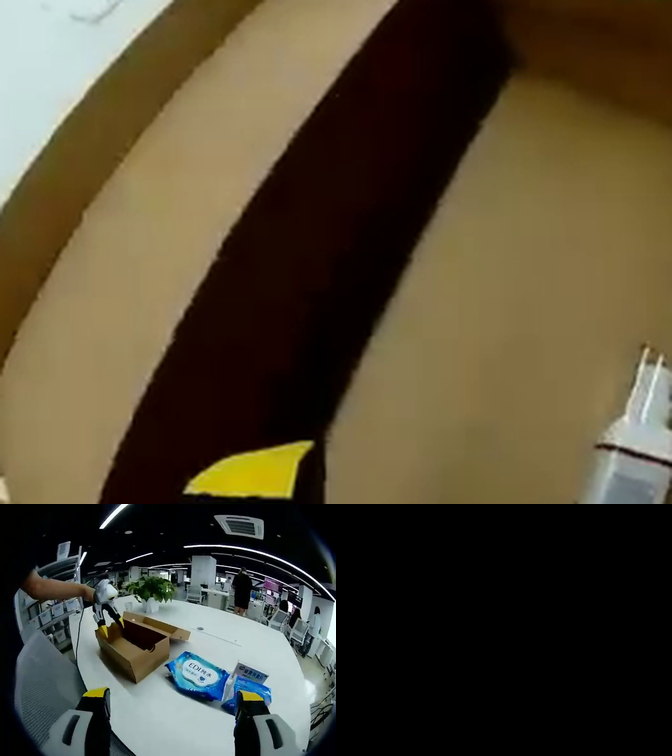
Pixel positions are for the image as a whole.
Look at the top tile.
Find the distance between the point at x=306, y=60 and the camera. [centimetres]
about 18.6 centimetres
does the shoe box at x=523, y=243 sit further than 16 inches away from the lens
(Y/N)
N
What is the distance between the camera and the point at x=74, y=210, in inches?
about 10.0 inches
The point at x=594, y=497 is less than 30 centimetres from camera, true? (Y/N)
Y
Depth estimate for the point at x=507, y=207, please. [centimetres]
about 22.7 centimetres
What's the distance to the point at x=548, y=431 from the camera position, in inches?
about 7.3 inches
